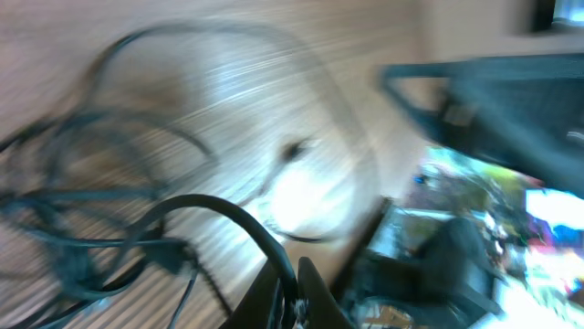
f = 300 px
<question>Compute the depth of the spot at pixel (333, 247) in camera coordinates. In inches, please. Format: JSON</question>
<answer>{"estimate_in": 14.8}</answer>
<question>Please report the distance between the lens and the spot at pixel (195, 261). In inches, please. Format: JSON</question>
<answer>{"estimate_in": 8.8}</answer>
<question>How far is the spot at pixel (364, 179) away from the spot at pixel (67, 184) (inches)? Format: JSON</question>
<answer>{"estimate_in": 14.2}</answer>
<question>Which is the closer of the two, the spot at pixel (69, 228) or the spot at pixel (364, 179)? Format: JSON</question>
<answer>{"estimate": "spot at pixel (69, 228)"}</answer>
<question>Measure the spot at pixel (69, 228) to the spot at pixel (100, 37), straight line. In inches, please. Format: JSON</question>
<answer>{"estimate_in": 4.2}</answer>
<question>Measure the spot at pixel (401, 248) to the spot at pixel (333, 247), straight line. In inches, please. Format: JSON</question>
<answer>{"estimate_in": 6.3}</answer>
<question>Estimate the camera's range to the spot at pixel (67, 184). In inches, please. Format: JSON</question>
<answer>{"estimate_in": 6.2}</answer>
